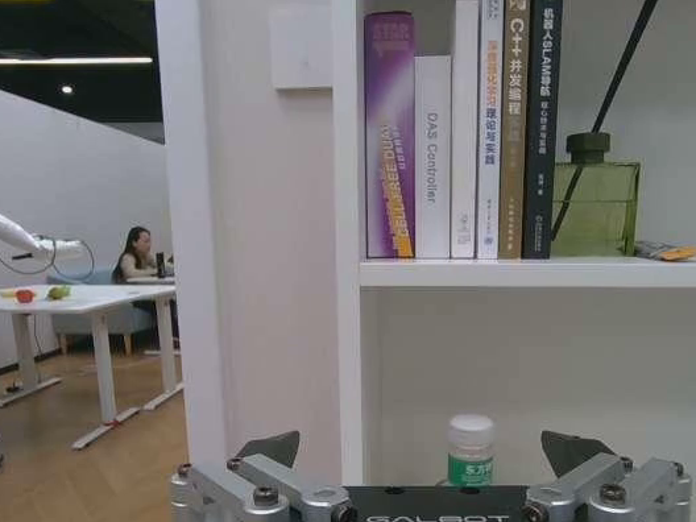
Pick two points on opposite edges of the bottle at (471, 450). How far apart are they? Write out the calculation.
True span ~ 3.8 cm
Endpoints: (448, 450), (492, 450)
Span in pixels = 492 - 448 = 44 px
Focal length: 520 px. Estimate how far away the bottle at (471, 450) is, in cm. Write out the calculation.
Depth = focal length * true span / span in pixels = 520 * 3.8 / 44 = 44.9 cm
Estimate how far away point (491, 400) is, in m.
0.670
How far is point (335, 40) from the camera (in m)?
0.375
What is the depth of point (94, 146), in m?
4.626
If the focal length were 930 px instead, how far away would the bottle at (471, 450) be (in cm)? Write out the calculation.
Depth = focal length * true span / span in pixels = 930 * 3.8 / 44 = 80.3 cm
